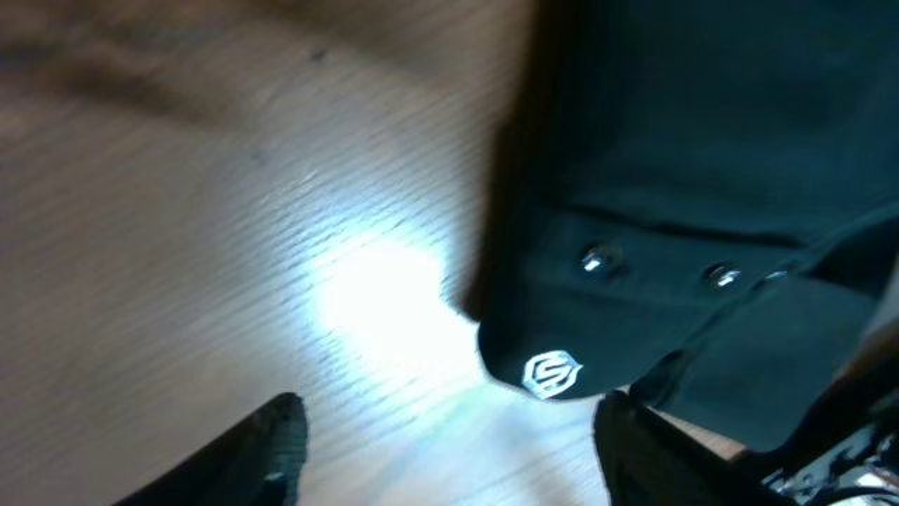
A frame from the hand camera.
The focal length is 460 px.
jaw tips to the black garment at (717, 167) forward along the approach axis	0.077 meters
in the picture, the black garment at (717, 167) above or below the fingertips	above
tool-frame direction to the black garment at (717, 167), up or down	up
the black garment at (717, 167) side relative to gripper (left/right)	right
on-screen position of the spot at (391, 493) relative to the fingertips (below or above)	below
